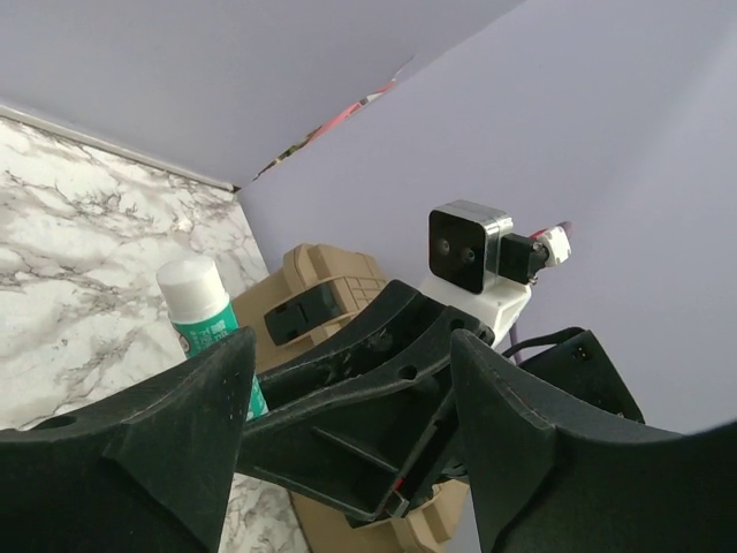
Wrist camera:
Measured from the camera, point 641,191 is 0.716 meters away.
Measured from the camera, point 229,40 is 0.626 meters away.
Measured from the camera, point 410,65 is 0.851 meters away.
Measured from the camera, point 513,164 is 0.794 meters away.
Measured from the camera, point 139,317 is 0.569 meters away.
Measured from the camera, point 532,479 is 0.074 meters away.
